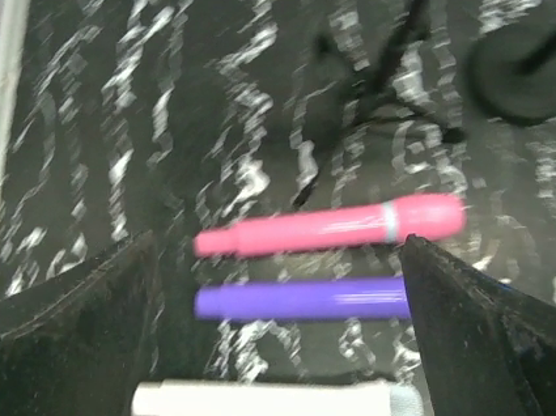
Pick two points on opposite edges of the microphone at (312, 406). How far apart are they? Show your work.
True size ≈ 23.7 cm
Endpoints: (134, 395), (423, 413)
Size in the image = √((423 − 134)² + (413 − 395)²) = 290 px
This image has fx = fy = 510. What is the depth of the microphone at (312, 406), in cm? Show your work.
Depth = focal length × true size / size in the image = 510 × 23.7 / 290 = 41.7 cm
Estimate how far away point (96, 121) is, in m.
0.496
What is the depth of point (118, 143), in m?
0.492
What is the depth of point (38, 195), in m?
0.477
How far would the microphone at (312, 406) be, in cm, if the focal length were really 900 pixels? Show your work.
Depth = focal length × true size / size in the image = 900 × 23.7 / 290 = 73.6 cm
